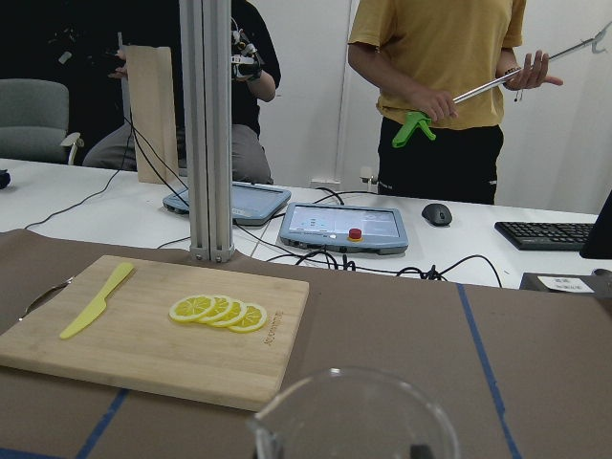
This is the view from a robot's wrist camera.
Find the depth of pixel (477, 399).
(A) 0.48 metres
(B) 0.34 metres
(A)
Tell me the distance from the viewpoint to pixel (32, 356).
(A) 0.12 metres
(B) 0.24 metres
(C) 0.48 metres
(C)
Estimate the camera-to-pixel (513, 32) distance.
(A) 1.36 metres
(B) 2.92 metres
(A)
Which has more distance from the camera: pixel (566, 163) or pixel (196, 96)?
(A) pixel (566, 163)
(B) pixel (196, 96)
(A)
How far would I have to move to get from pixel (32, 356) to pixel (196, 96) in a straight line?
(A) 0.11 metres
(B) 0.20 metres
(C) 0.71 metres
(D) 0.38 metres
(D)
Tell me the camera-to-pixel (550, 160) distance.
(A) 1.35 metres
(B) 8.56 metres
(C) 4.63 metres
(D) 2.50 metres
(D)
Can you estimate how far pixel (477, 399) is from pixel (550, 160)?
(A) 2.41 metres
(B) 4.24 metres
(A)
